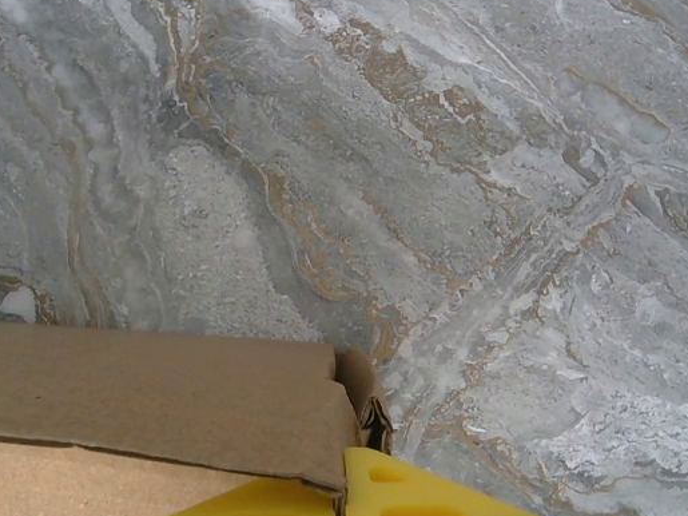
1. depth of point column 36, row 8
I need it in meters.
0.308 m
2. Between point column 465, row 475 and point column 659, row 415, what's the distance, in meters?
0.107 m
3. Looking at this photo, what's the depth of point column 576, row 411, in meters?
0.272 m
